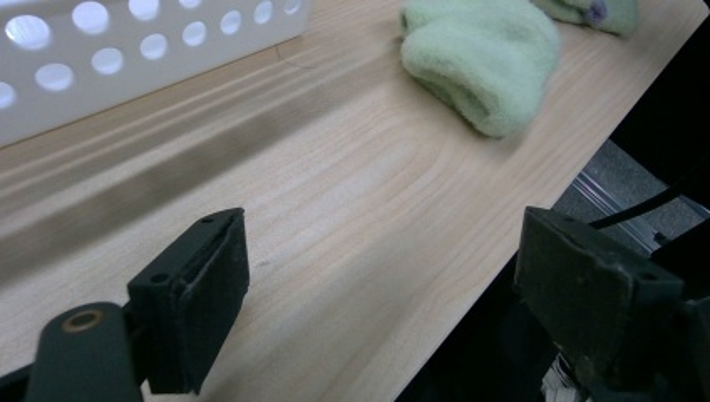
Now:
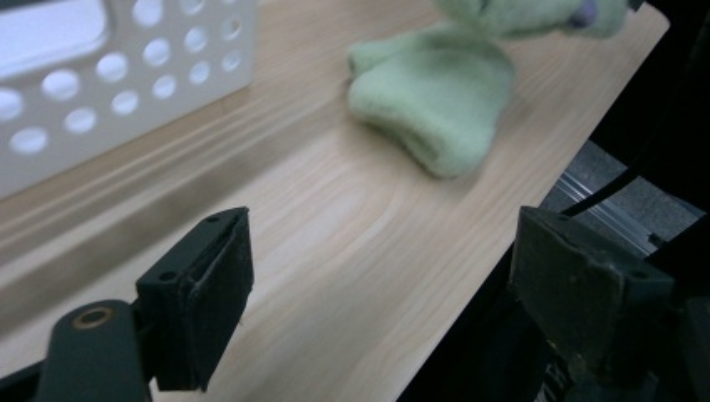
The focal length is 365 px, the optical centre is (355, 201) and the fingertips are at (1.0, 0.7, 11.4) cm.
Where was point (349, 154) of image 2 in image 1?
[399, 108]
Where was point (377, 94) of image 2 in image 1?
[434, 48]
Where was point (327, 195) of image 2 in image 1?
[379, 144]
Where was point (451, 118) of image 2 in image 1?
[504, 76]
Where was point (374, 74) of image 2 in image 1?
[430, 29]
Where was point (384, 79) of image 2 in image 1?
[441, 34]
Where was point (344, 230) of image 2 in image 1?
[396, 178]
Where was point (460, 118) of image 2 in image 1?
[513, 78]
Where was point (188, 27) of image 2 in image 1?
out of view
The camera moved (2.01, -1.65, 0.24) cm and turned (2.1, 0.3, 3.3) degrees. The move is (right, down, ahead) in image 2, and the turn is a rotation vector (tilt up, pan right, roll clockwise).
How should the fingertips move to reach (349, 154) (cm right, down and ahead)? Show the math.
Same point in image 1: (399, 108)
Lens distortion: small
With the camera's turn undone = (399, 108) rotated by (-2.1, -0.3, -3.3) degrees = (392, 120)
Shift in x = 392 - 349 = 43 px
Pixels from centre = 392 - 355 = 37 px
Depth = (focal length * move right - pixels from centre * move ahead) / shift = (365 * 2.01 - 37 * 0.24) / 43 = (733.65 - 8.88) / 43 = 724.77 / 43 = 16.9 cm
Right of the camera = (x - centre x) * depth / focal length = (349 - 355) * 16.9 / 365 = -0.3 cm
Down from the camera = (y - centre y) * depth / focal length = (154 - 201) * 16.9 / 365 = -2.2 cm
From the fingertips = (right, down, depth) - fingertips = (-0.3, -2.2, 16.9) - (1.0, 0.7, 11.4) = (-1.3, -2.9, 5.5) cm
Between the fingers? no
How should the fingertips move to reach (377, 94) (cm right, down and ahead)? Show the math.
Same point in image 1: (434, 48)
Lens distortion: small
With the camera's turn undone = (434, 48) rotated by (-2.1, -0.3, -3.3) degrees = (422, 59)
Shift in x = 422 - 377 = 45 px
Pixels from centre = 422 - 355 = 67 px
Depth = (focal length * move right - pixels from centre * move ahead) / shift = (365 * 2.01 - 67 * 0.24) / 45 = (733.65 - 16.08) / 45 = 717.57 / 45 = 15.9 cm
Right of the camera = (x - centre x) * depth / focal length = (377 - 355) * 15.9 / 365 = 1.0 cm
Down from the camera = (y - centre y) * depth / focal length = (94 - 201) * 15.9 / 365 = -4.7 cm
From the fingertips = (right, down, depth) - fingertips = (1.0, -4.7, 15.9) - (1.0, 0.7, 11.4) = (0.0, -5.4, 4.5) cm
Between the fingers? no
